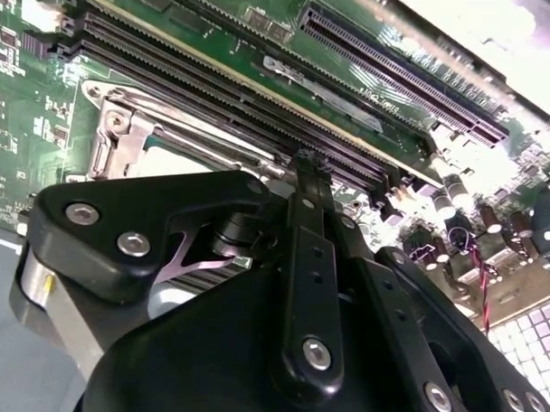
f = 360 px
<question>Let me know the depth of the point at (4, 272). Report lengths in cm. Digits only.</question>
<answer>19.7</answer>
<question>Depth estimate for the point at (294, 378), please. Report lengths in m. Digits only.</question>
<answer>0.058</answer>
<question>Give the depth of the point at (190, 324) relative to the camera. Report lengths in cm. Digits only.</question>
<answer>6.5</answer>
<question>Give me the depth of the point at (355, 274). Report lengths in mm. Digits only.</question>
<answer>95</answer>
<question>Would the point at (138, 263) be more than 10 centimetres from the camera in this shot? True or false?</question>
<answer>False.</answer>
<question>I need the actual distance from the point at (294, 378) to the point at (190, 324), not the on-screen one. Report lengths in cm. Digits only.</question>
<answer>2.1</answer>
